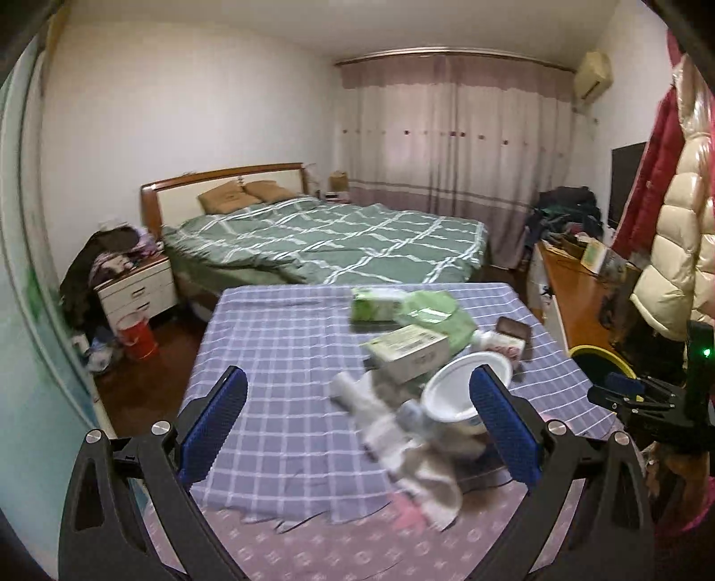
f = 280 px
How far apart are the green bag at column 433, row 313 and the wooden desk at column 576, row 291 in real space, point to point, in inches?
45.8

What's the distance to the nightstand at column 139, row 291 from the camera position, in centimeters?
141.6

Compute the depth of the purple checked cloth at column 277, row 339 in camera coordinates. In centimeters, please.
44.5

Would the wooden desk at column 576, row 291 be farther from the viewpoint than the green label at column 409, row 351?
yes

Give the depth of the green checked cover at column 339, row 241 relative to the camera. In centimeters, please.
151.9

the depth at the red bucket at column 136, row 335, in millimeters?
1265

